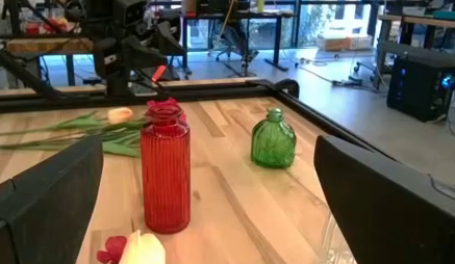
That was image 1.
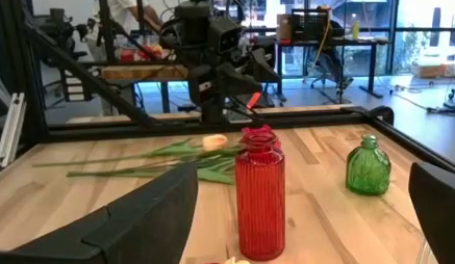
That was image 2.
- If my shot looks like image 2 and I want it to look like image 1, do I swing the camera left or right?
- Right.
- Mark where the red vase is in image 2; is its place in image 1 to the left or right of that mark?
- Left.
